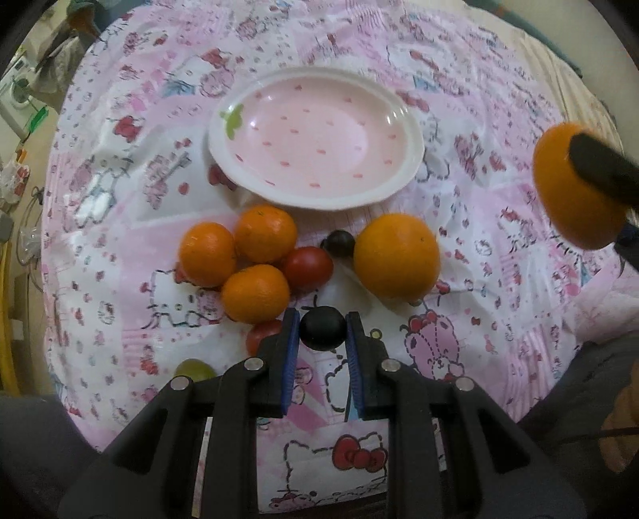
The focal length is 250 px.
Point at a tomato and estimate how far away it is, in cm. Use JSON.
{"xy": [307, 269], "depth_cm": 16.8}
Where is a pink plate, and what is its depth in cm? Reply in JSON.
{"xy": [314, 137], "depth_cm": 22.9}
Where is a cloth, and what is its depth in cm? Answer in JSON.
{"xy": [134, 175], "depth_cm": 17.7}
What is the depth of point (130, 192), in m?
0.172
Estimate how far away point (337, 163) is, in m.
0.223
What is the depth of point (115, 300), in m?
0.144
